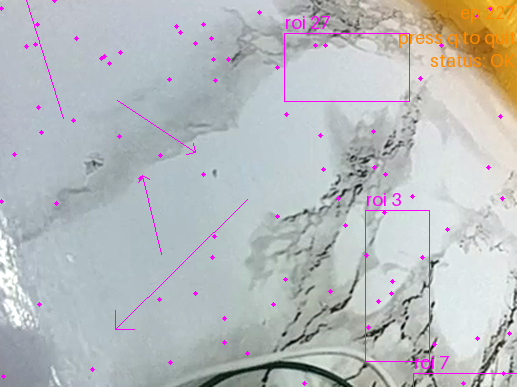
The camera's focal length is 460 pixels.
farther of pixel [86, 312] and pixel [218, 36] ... Pixel [218, 36].
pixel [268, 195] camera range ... 135mm.
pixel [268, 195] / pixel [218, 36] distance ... 56mm.
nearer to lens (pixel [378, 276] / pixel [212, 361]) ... Pixel [212, 361].
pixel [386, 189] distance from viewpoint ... 162mm.
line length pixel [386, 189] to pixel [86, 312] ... 110mm.
